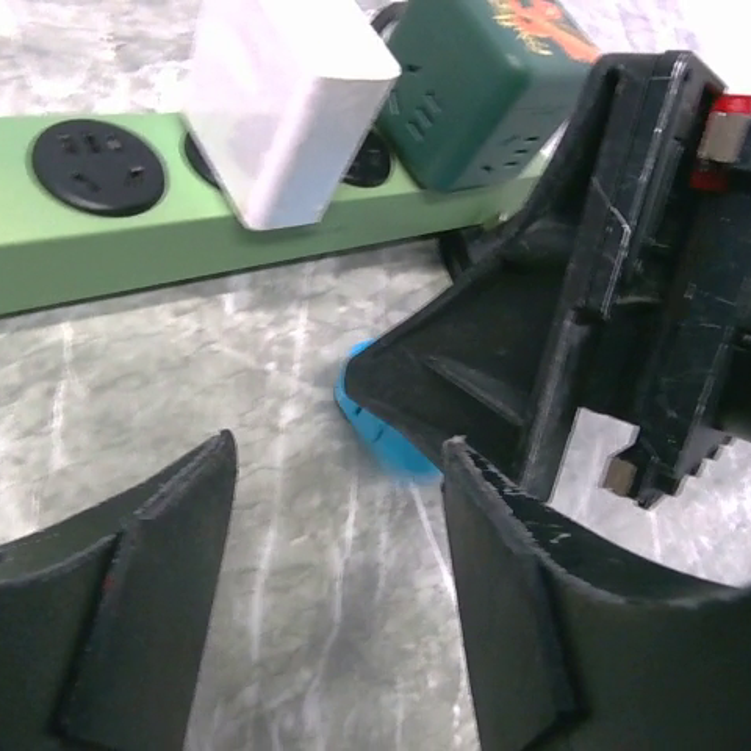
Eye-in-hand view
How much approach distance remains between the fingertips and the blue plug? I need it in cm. 3.5 cm.
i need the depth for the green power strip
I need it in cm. 15.2 cm.
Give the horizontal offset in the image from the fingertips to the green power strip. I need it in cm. 8.4 cm left.
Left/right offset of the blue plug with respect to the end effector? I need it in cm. 1.8 cm right.
